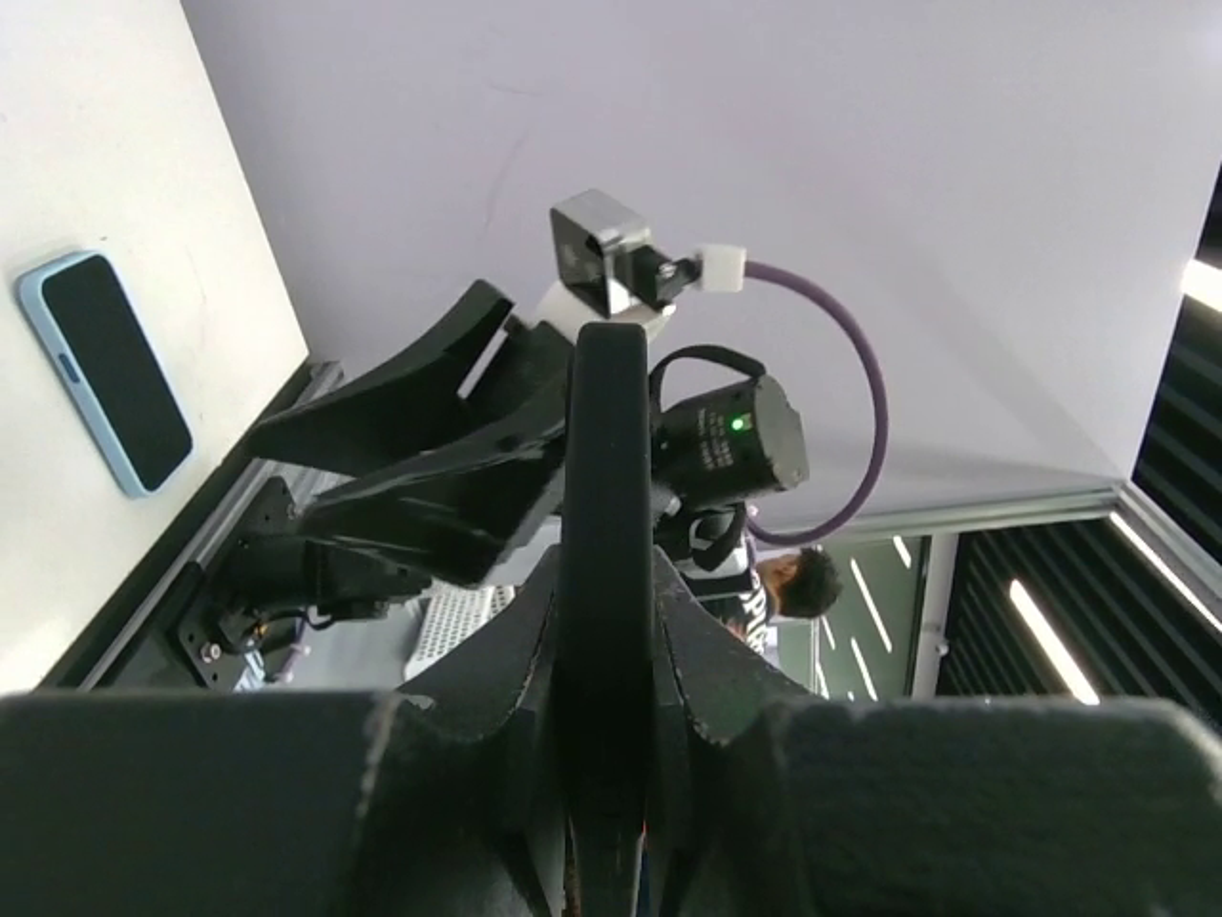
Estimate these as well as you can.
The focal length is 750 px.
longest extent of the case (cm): 15.0
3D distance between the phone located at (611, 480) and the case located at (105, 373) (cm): 47.7
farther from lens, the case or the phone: case
